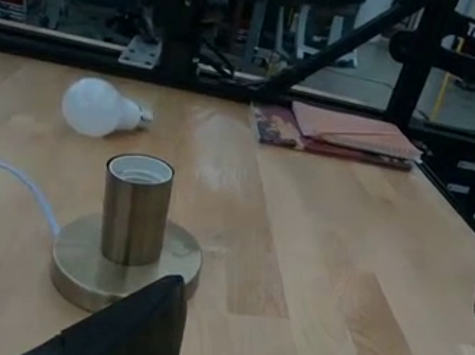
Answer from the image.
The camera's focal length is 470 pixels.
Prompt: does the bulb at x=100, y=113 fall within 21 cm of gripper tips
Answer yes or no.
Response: No

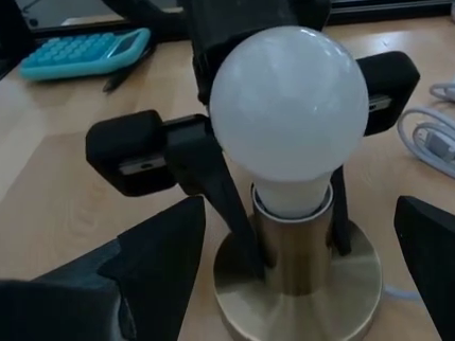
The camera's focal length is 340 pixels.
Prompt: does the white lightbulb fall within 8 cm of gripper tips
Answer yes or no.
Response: Yes

